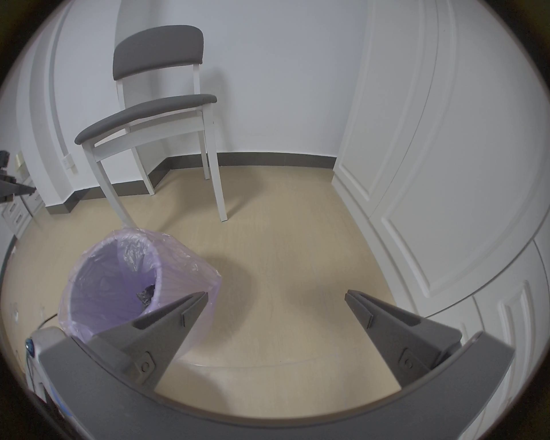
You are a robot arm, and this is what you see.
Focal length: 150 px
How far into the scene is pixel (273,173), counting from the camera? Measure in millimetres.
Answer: ~891 mm.
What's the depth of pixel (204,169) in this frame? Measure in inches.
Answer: ~29.6 in.
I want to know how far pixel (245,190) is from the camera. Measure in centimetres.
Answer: ~74.1 cm.
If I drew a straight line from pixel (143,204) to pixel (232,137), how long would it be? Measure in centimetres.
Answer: ~62.6 cm.
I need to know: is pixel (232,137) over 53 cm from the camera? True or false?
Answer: True.
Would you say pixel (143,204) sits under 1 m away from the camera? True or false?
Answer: True.
